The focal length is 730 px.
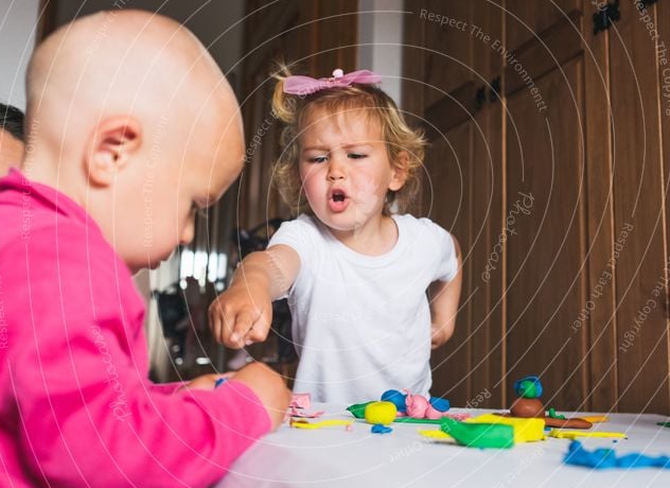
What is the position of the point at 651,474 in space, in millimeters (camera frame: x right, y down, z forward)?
(180, 131, 409)

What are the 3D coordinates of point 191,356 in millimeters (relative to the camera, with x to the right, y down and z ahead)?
(-136, 107, 700)

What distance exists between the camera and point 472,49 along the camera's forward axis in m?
0.81

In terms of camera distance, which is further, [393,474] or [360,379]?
[360,379]

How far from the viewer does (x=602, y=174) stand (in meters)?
0.73

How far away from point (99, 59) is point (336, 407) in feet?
1.14

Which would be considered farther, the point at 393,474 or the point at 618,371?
the point at 618,371

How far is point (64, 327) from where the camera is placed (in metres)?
0.38

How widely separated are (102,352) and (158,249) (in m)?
0.14

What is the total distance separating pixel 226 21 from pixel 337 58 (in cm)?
12

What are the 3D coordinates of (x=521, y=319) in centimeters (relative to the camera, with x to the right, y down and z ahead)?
(20, 8, 77)

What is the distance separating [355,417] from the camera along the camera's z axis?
1.96 feet

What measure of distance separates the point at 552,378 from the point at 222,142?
434mm

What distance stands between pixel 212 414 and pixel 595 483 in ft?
0.70

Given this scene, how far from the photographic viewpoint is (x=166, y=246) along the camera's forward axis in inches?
20.5

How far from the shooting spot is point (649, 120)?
2.28 feet

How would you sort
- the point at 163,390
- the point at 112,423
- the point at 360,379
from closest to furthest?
the point at 112,423, the point at 163,390, the point at 360,379

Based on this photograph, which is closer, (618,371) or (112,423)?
(112,423)

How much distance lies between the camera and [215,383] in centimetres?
50

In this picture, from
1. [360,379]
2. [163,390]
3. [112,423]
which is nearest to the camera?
[112,423]

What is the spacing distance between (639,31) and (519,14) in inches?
5.2

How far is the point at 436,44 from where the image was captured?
0.80 m

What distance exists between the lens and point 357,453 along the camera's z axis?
0.43 metres
